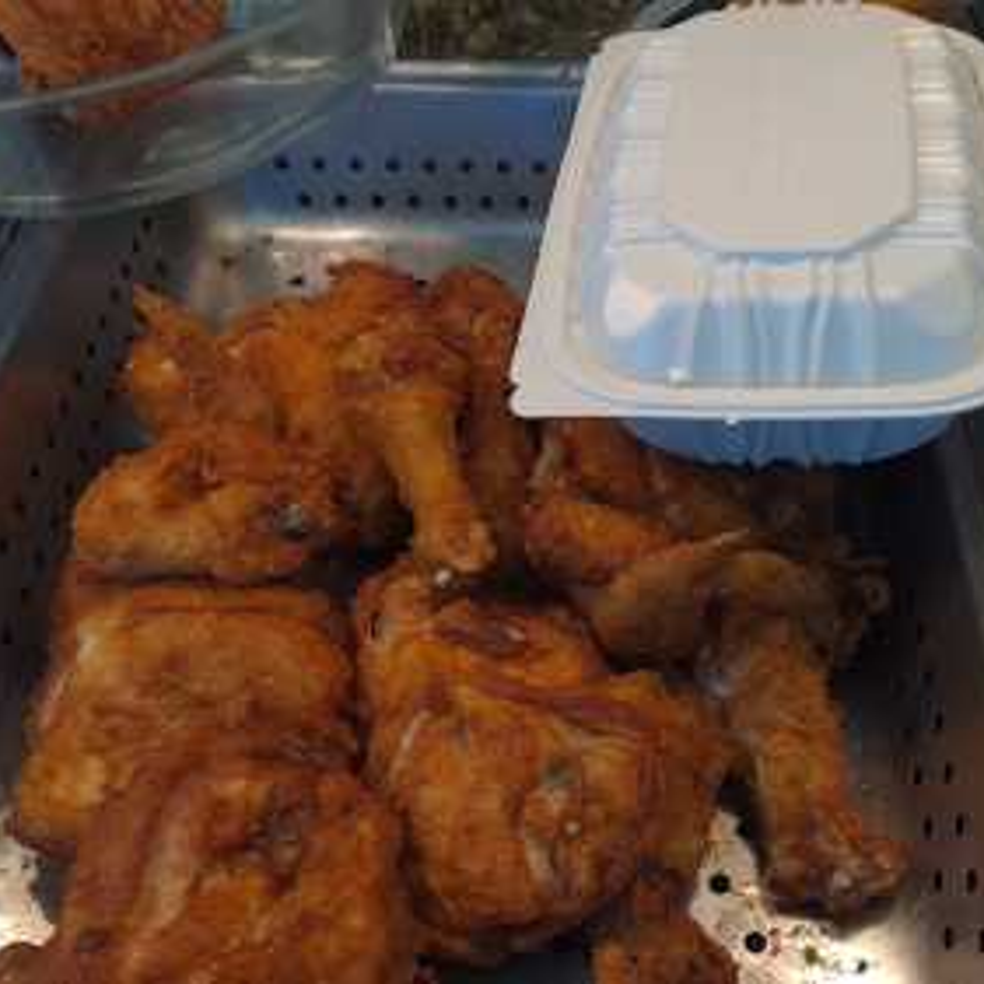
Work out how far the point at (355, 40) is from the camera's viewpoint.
48.7 centimeters.
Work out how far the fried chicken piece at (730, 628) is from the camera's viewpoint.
39.0 centimeters.
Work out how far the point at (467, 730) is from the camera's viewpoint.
34.2 centimeters.
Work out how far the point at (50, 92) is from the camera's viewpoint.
41.4 centimeters.
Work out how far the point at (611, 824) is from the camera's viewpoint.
33.5 centimeters.
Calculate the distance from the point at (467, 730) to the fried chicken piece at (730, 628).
7.9 centimeters.
